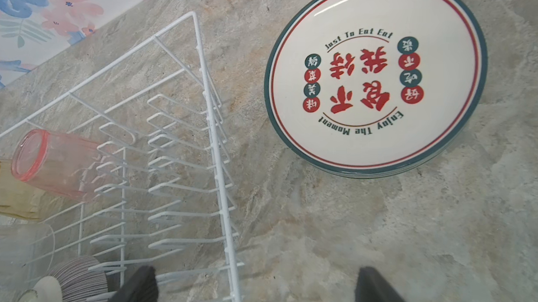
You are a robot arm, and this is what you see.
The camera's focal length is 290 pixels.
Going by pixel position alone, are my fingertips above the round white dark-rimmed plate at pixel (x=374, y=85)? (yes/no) No.
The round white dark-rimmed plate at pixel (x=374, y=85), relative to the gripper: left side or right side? Right.
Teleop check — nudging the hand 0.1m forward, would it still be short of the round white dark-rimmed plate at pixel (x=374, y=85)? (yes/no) Yes.
